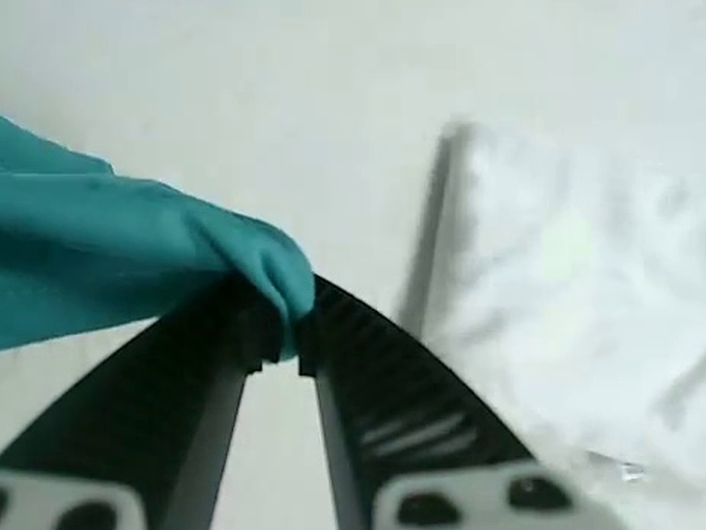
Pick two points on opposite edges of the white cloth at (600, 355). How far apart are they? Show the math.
True size ≈ 14.1 cm
Edges: (582, 476), (629, 169)
Size in pixels = √((629 − 582)² + (476 − 169)²) = 311 px
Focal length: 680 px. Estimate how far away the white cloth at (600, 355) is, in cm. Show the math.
Distance from the camera = focal length × true size / size in pixels = 680 × 14.1 / 311 = 30.8 cm
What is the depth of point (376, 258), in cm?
30.5
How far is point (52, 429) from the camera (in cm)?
9.0
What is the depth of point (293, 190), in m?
0.308
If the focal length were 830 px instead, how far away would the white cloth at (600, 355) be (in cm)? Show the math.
Distance from the camera = focal length × true size / size in pixels = 830 × 14.1 / 311 = 37.6 cm
